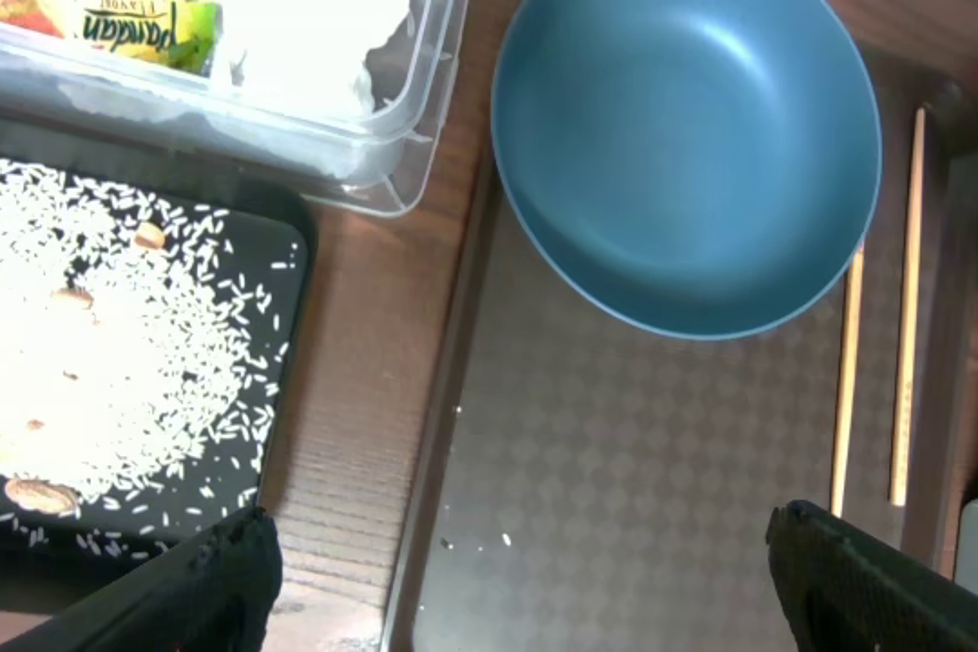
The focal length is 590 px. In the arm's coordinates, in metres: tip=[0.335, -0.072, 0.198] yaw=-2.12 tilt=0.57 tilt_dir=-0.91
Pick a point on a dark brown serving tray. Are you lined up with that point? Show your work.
Dark brown serving tray: pixel (622, 442)
Where the gripper would land: (427, 424)
Gap right in the image ~ 0.102 m
Gap up in the image ~ -0.010 m
Image right, in the arm's axes = (cos(yaw), sin(yaw)) = (cos(-2.12), sin(-2.12)) = (-0.522, -0.853)
Image up, in the arm's axes = (-sin(yaw), cos(yaw)) = (0.853, -0.522)
Move = gap right * image right + gap up * image up = 0.102 * (-0.522, -0.853) + (-0.010) * (0.853, -0.522) = (-0.062, -0.082) m
New position = tip + move = (0.335, -0.072) + (-0.062, -0.082) = (0.273, -0.154) m
Length of the move = sqrt((-0.062)**2 + (-0.082)**2) = 0.103 m
Lined up (within 0.02 m)? 0.103 >= 0.02, so no
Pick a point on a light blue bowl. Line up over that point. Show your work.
Light blue bowl: pixel (687, 136)
Where the gripper would land: (427, 424)
Gap right in the image ~ 0.139 m
Gap up in the image ~ 0.160 m
Image right, in the arm's axes = (cos(yaw), sin(yaw)) = (cos(-2.12), sin(-2.12)) = (-0.522, -0.853)
Image up, in the arm's axes = (-sin(yaw), cos(yaw)) = (0.853, -0.522)
Move = gap right * image right + gap up * image up = 0.139 * (-0.522, -0.853) + 0.160 * (0.853, -0.522) = (0.064, -0.202) m
New position = tip + move = (0.335, -0.072) + (0.064, -0.202) = (0.399, -0.274) m
Length of the move = sqrt(0.064**2 + (-0.202)**2) = 0.212 m
Lined up before moving (within 0.02 m)? 0.212 >= 0.02, so no
